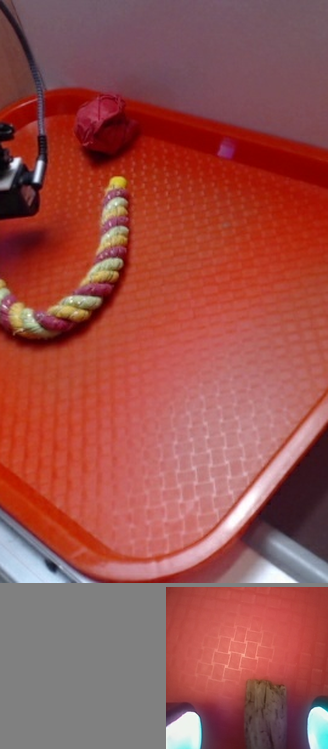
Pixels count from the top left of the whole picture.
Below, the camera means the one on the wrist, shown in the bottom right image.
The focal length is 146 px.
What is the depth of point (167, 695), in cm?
8.8
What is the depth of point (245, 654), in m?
0.09
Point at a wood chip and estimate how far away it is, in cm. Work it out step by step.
Pixel: (265, 718)
Opposite edges: (244, 719), (286, 719)
Span in pixels = 286 − 244 = 42 px
Actual span ≈ 2.3 cm
Depth = focal length × actual span ÷ span in pixels = 146 × 2.3 ÷ 42 = 8.0 cm
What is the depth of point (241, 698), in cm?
8.8
